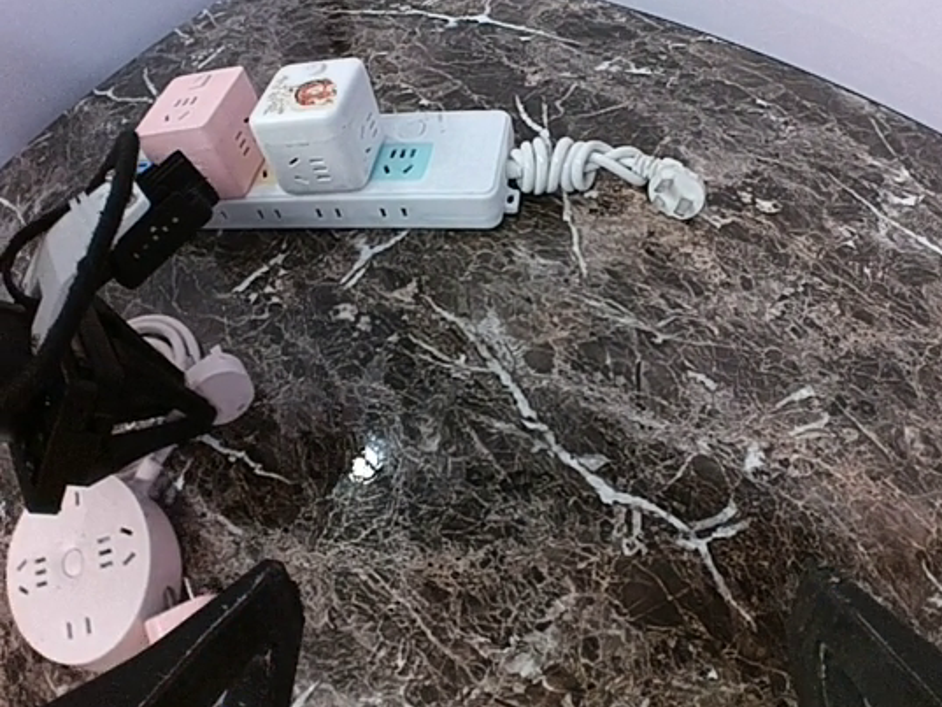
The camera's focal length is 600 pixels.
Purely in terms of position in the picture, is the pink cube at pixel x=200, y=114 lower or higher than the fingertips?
Higher
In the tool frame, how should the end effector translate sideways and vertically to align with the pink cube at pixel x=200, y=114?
Left: 19.6 centimetres and up: 5.6 centimetres
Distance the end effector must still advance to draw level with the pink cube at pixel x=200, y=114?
Approx. 24.6 centimetres
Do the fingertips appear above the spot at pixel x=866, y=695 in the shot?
Yes
